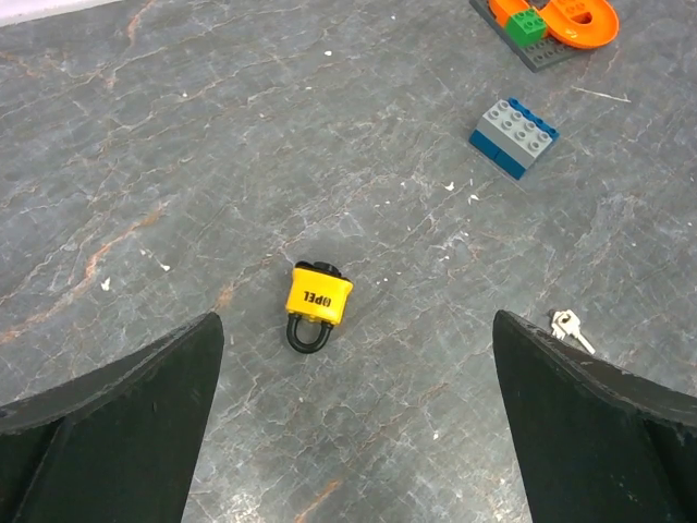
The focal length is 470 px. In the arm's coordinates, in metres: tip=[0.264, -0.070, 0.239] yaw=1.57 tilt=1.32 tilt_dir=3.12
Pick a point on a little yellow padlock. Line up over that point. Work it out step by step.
Little yellow padlock: pixel (320, 289)
Spot straight below the gripper: (334, 417)
Gap right in the picture: about -0.013 m
Gap up in the picture: about 0.092 m
Picture right, in the arm's axes = (cos(yaw), sin(yaw)) = (cos(1.57), sin(1.57)) = (0.001, 1.000)
Picture up, in the arm's axes = (-sin(yaw), cos(yaw)) = (-1.000, 0.001)
Move = gap right * picture right + gap up * picture up = -0.013 * (0.001, 1.000) + 0.092 * (-1.000, 0.001) = (-0.092, -0.013) m
New position = tip + move = (0.264, -0.070) + (-0.092, -0.013) = (0.172, -0.083) m
Distance to move = sqrt((-0.092)^2 + (-0.013)^2) = 0.093 m
Lined up before the move (within 0.02 m)? 0.093 >= 0.02, so no
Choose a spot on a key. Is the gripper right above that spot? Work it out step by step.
Key: pixel (570, 321)
Spot straight below the gripper: (334, 417)
Gap right in the picture: about 0.202 m
Gap up in the picture: about 0.078 m
Picture right, in the arm's axes = (cos(yaw), sin(yaw)) = (cos(1.57), sin(1.57)) = (0.001, 1.000)
Picture up, in the arm's axes = (-sin(yaw), cos(yaw)) = (-1.000, 0.001)
Move = gap right * picture right + gap up * picture up = 0.202 * (0.001, 1.000) + 0.078 * (-1.000, 0.001) = (-0.078, 0.202) m
New position = tip + move = (0.264, -0.070) + (-0.078, 0.202) = (0.186, 0.132) m
Distance to move = sqrt((-0.078)^2 + 0.202^2) = 0.217 m
Lined up (within 0.02 m)? 0.217 >= 0.02, so no
